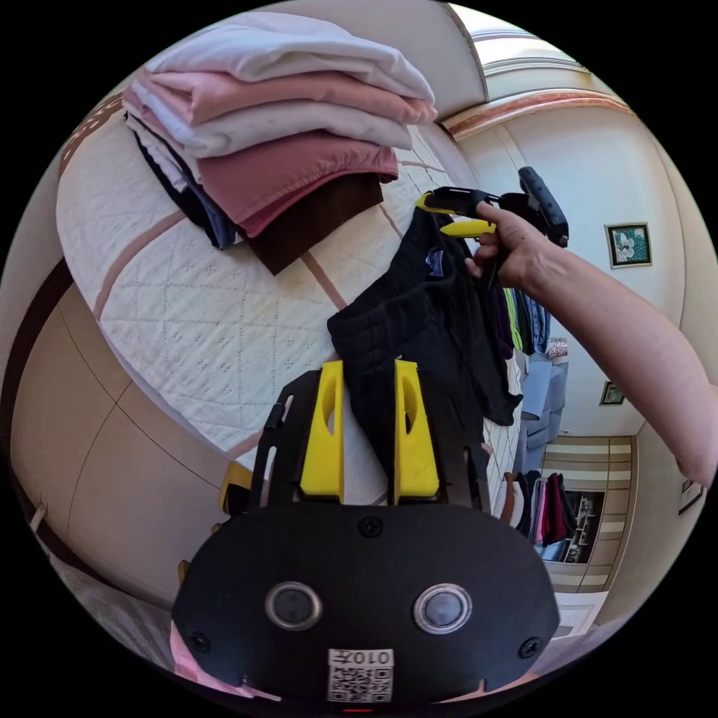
Input: Depth estimate for the point at 301,244, please. (in centimeters) A rough figure will do. Number only.
Output: 14
Input: What's the camera's distance to the point at 241,435 in centimeters? A rough figure will do. Number only.
Output: 16
Input: depth of the point at 360,271
(in centimeters) A rough figure will do. Number only.
Output: 22
